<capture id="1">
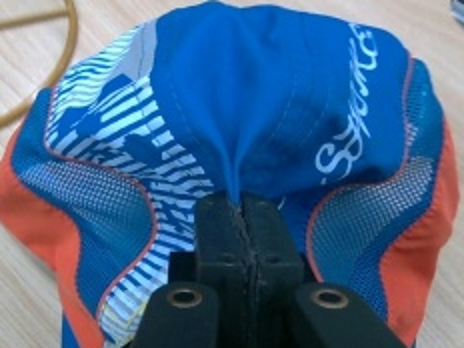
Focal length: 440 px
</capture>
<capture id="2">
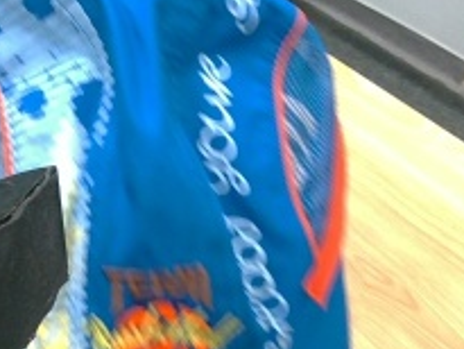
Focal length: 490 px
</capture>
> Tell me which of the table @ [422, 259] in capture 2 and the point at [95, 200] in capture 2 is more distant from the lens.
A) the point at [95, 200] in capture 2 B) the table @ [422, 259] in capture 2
B) the table @ [422, 259] in capture 2
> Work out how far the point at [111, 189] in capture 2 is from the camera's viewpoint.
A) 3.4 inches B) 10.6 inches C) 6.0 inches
C) 6.0 inches
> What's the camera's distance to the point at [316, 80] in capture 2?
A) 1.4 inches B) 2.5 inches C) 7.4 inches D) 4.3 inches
C) 7.4 inches
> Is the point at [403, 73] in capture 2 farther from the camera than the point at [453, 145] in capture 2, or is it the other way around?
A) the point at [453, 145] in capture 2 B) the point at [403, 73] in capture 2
B) the point at [403, 73] in capture 2
